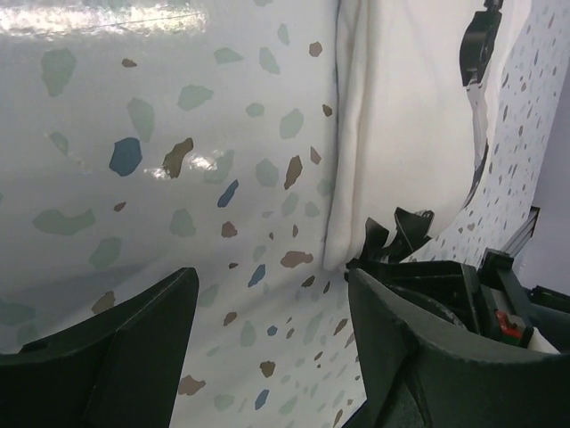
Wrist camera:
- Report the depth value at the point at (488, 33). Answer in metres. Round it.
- 0.27 metres
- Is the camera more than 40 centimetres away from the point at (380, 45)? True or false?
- false
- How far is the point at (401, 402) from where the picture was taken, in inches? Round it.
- 3 inches
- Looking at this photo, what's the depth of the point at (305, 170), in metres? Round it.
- 0.21 metres
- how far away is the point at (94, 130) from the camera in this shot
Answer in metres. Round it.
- 0.13 metres
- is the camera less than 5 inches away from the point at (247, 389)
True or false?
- false
